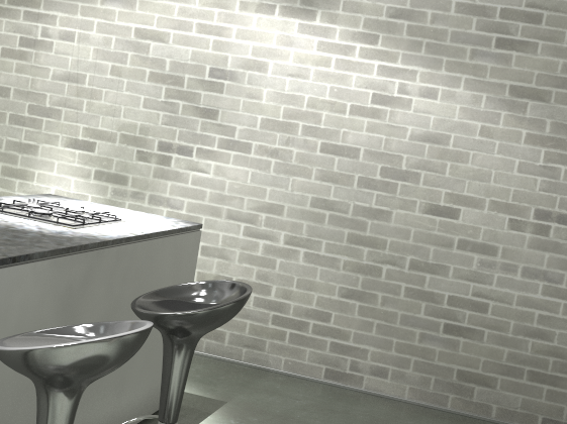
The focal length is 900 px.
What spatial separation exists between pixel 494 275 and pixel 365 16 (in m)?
1.76

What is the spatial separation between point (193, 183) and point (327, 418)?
1791 mm

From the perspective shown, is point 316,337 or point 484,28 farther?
point 316,337

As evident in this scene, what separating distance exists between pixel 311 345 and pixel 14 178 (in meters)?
2.32

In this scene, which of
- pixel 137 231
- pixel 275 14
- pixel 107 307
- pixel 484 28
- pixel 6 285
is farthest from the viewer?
pixel 275 14

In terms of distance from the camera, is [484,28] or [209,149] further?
[209,149]

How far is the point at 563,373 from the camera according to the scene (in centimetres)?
524

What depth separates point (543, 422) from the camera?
529cm

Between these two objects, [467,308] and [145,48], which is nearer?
[467,308]

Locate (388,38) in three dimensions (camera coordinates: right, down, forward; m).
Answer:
(0.64, -1.06, 5.44)

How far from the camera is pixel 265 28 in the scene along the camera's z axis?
5649 mm

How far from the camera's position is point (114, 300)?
3.91m

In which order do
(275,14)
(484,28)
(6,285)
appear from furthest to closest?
1. (275,14)
2. (484,28)
3. (6,285)

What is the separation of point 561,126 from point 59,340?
3.45 metres

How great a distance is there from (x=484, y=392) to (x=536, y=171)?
1376 millimetres

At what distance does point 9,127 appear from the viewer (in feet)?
20.3

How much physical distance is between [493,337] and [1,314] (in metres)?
3.19

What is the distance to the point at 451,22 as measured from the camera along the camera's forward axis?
5323 millimetres

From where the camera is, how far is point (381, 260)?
18.1ft

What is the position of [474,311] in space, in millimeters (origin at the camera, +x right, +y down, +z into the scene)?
(1159, 604, 5370)

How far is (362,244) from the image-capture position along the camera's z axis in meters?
5.54

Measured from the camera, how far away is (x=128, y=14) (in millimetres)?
5902

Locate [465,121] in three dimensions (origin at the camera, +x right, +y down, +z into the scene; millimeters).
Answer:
(1094, -544, 5331)
